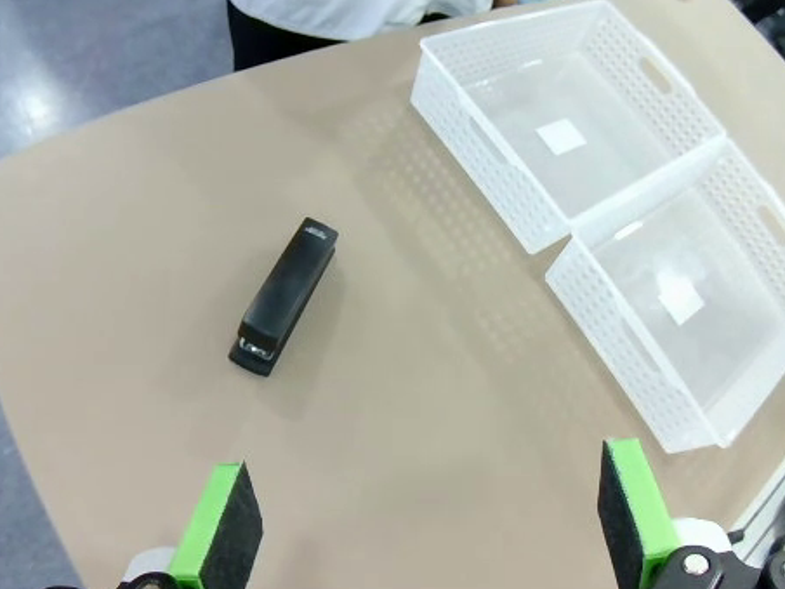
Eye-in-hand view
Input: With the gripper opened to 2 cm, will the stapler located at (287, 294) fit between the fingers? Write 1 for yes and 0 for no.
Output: 0
